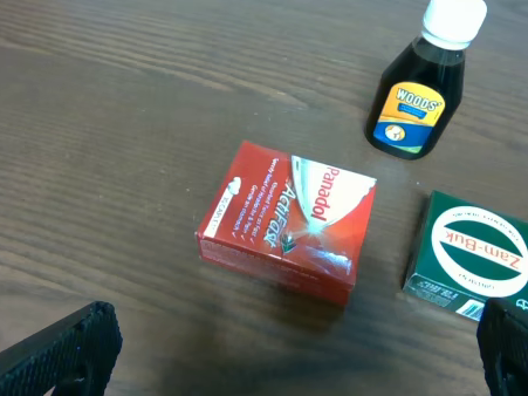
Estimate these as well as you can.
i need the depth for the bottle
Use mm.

237

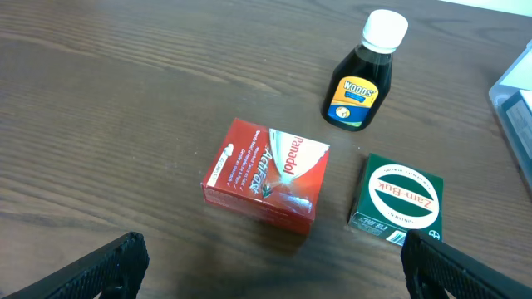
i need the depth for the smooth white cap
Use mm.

203

